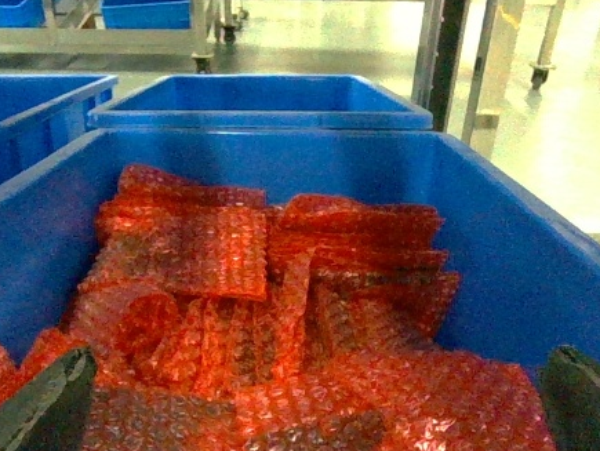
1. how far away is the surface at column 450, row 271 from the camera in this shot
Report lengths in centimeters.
about 47.5 centimeters
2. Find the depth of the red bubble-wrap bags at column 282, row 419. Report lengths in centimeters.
about 27.1 centimeters
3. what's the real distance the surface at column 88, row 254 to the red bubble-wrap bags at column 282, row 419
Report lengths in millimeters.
about 277 millimeters
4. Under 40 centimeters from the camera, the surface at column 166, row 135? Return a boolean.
false
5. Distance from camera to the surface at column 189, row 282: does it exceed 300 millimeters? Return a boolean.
true
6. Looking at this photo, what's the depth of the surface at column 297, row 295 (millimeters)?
about 389 millimeters
